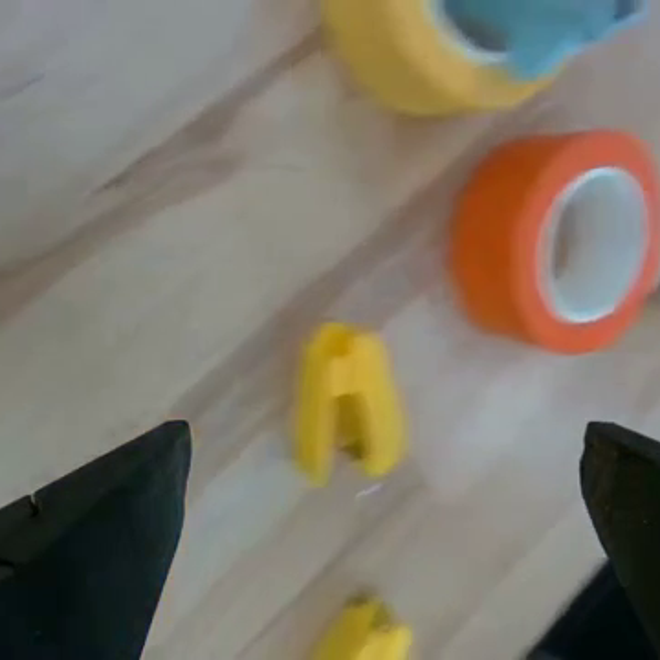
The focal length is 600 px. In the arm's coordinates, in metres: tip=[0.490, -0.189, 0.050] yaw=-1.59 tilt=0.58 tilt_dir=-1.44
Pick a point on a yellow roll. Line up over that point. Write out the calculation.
Yellow roll: at (413, 61)
Spot straight below the gripper: (266, 373)
Offset right in the picture ≈ 0.026 m
Offset up in the picture ≈ 0.071 m
Picture right, in the arm's axes = (cos(yaw), sin(yaw)) = (cos(-1.59), sin(-1.59)) = (-0.019, -1.000)
Picture up, in the arm's axes = (-sin(yaw), cos(yaw)) = (1.000, -0.019)
Move = offset right * picture right + offset up * picture up = 0.026 * (-0.019, -1.000) + 0.071 * (1.000, -0.019) = (0.071, -0.027) m
Goal = tip + move = (0.490, -0.189) + (0.071, -0.027) = (0.561, -0.216) m
Length of the move = sqrt(0.071^2 + (-0.027)^2) = 0.076 m
Lined up already (within 0.02 m)? 0.076 >= 0.02, so no
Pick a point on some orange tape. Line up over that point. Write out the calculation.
Orange tape: at (530, 226)
Spot straight below the gripper: (266, 373)
Offset right in the picture ≈ 0.060 m
Offset up in the picture ≈ 0.034 m
Picture right, in the arm's axes = (cos(yaw), sin(yaw)) = (cos(-1.59), sin(-1.59)) = (-0.019, -1.000)
Picture up, in the arm's axes = (-sin(yaw), cos(yaw)) = (1.000, -0.019)
Move = offset right * picture right + offset up * picture up = 0.060 * (-0.019, -1.000) + 0.034 * (1.000, -0.019) = (0.033, -0.061) m
Goal = tip + move = (0.490, -0.189) + (0.033, -0.061) = (0.523, -0.250) m
Length of the move = sqrt(0.033^2 + (-0.061)^2) = 0.069 m
Lined up already (within 0.02 m)? 0.069 >= 0.02, so no
